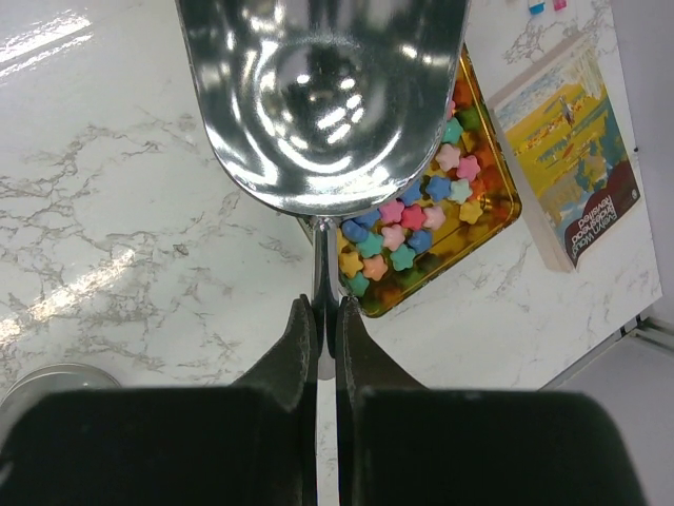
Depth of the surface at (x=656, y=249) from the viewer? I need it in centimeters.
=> Approximately 50.5 centimeters
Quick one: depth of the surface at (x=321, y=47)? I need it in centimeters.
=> Approximately 10.0 centimeters
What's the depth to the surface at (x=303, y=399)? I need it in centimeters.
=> Approximately 6.8 centimeters
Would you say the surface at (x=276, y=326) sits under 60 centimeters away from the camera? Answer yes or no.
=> Yes
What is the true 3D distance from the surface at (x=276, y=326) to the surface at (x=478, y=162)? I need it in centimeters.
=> Approximately 23.6 centimeters
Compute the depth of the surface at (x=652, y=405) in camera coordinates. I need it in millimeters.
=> Approximately 479 millimeters
